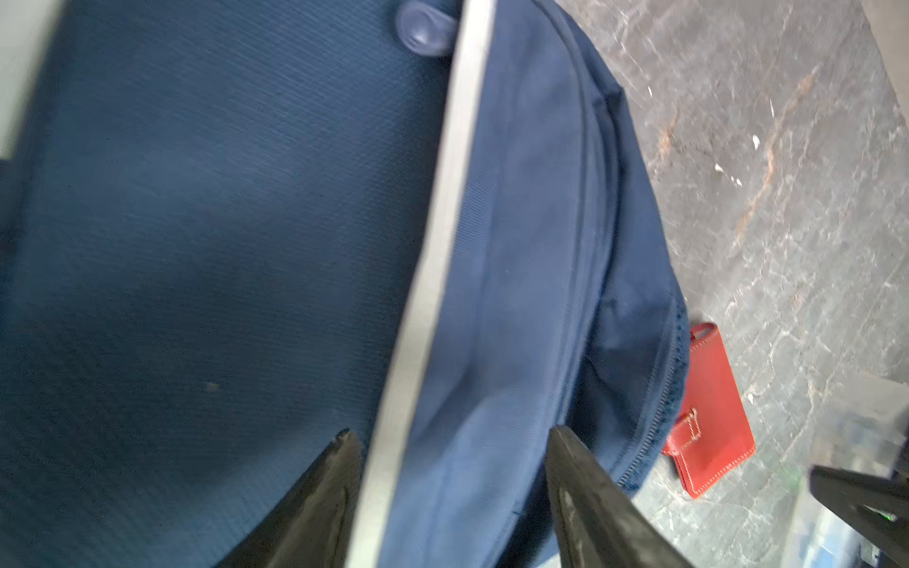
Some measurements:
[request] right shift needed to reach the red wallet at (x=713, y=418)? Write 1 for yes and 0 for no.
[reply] 1
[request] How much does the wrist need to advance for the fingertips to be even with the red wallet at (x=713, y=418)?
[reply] Looking down the gripper's axis, the fingertips are behind the red wallet at (x=713, y=418) by 0.107 m.
